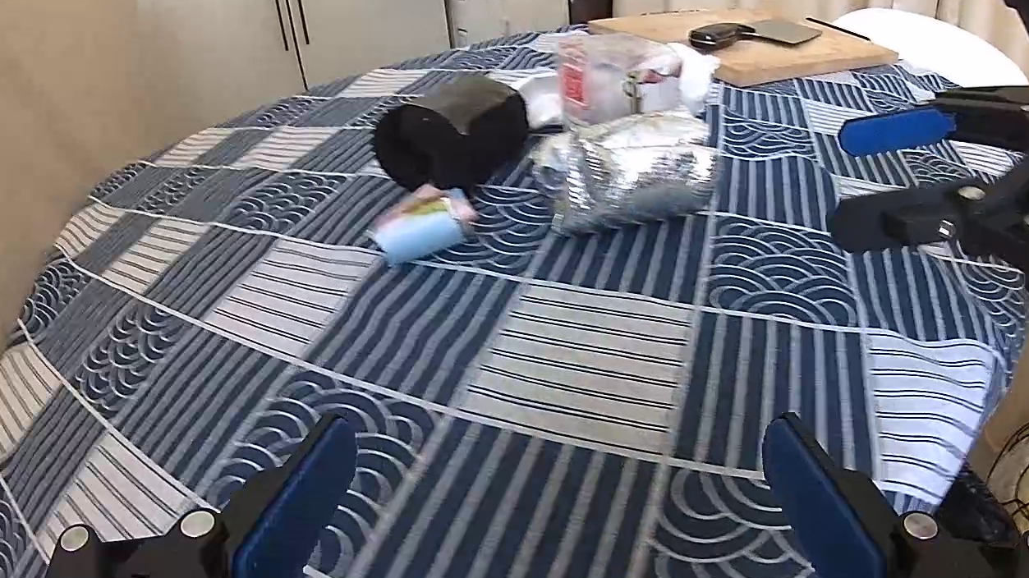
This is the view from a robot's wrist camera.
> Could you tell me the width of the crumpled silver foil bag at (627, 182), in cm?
5.0 centimeters
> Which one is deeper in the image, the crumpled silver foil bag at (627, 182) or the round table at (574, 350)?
The crumpled silver foil bag
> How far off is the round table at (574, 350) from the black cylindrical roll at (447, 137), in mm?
132 millimeters
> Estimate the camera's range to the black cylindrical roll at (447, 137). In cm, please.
25.2 centimeters
